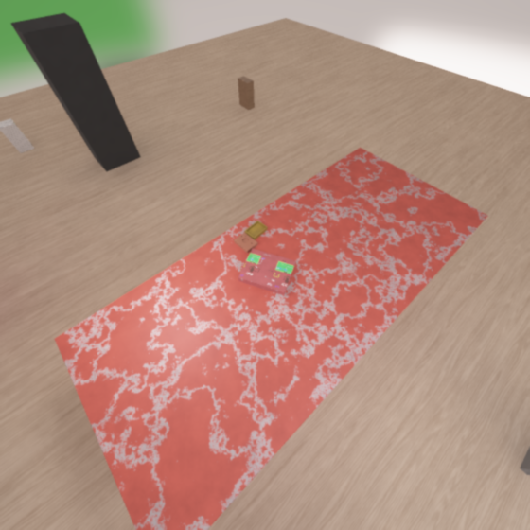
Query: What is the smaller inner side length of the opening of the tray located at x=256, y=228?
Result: 5.4 cm.
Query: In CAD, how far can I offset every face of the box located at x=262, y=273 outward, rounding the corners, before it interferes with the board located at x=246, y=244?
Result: 1.4 cm.
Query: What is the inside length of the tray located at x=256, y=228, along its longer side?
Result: 8.0 cm.
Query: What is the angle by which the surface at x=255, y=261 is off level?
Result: 0°.
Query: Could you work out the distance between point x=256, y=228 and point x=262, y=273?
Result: 27.2 cm.
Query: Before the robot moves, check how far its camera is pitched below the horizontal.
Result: 57°.
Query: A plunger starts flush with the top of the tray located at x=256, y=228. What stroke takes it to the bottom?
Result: 1.4 cm.
